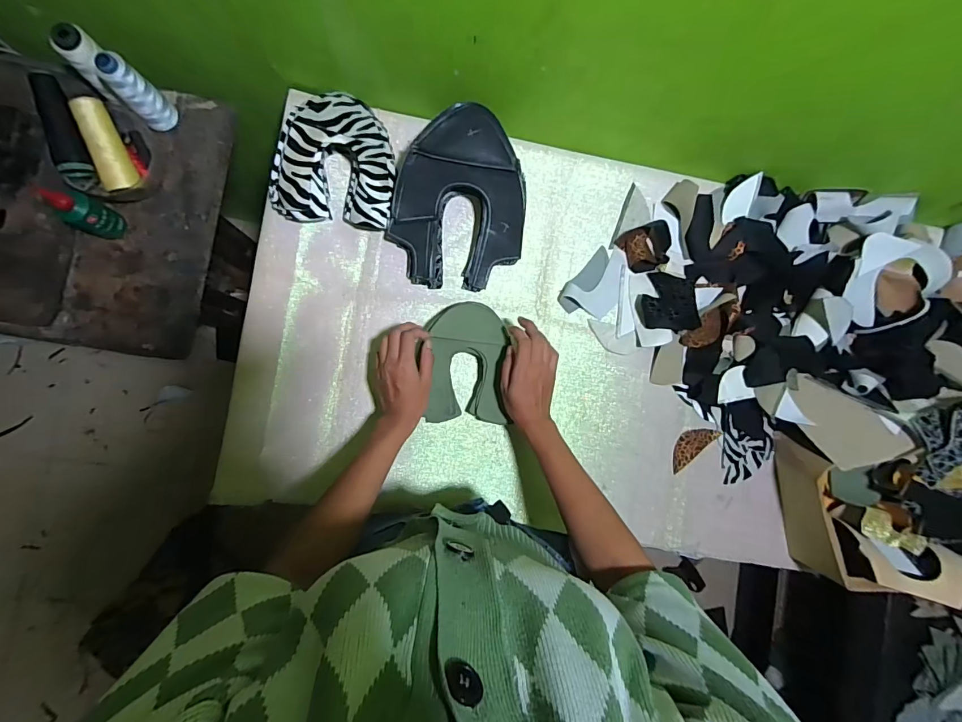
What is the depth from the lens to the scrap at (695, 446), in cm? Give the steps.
Opposite edges: (673, 474), (721, 432)
Actual size across the line of sight ~ 10.1 cm
Size in the image = sqrt((721 - 673)**2 + (474 - 432)**2) = 64 px
Focal length ~ 420 px
Depth = focal length * actual size / size in the image = 420 * 10.1 / 64 = 66.3 cm
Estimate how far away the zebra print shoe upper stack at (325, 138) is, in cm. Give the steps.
Opposite edges: (332, 92), (331, 219)
Actual size across the line of sight ~ 18.1 cm
Size in the image = sqrt((332 - 331)**2 + (219 - 92)**2) = 127 px
Depth = focal length * actual size / size in the image = 420 * 18.1 / 127 = 59.9 cm
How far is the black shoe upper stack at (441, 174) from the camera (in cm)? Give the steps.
Opposite edges: (464, 102), (465, 290)
Actual size across the line of sight ~ 26.7 cm
Size in the image = sqrt((465 - 464)**2 + (290 - 102)**2) = 188 px
Depth = focal length * actual size / size in the image = 420 * 26.7 / 188 = 59.6 cm
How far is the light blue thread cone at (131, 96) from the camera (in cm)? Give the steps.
Opposite edges: (95, 56), (174, 127)
Actual size across the line of sight ~ 14.1 cm
Size in the image = sqrt((174 - 95)**2 + (127 - 56)**2) = 106 px
Depth = focal length * actual size / size in the image = 420 * 14.1 / 106 = 55.9 cm
